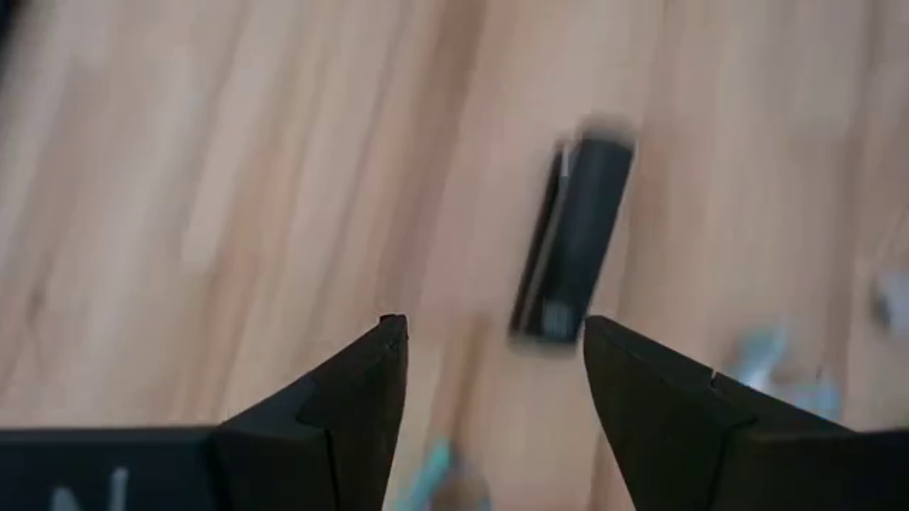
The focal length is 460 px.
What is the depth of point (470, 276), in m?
0.266
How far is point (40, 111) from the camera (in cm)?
26.9
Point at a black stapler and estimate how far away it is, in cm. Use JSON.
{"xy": [577, 233], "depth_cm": 22.9}
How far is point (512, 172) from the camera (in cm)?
27.6
